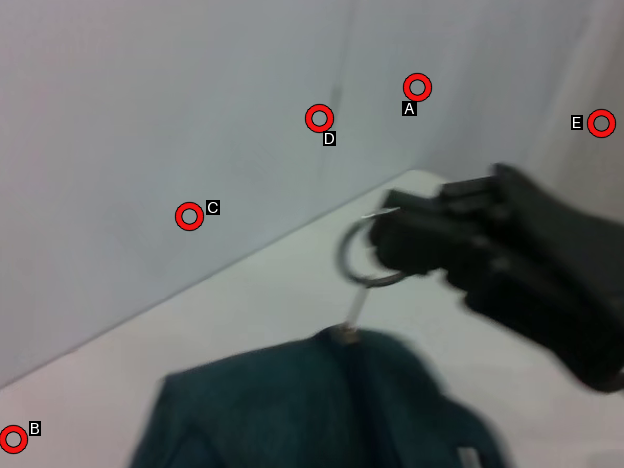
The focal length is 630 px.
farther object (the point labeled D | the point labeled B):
point labeled D
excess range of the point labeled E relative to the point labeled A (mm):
626
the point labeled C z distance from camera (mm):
464
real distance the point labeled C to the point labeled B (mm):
182
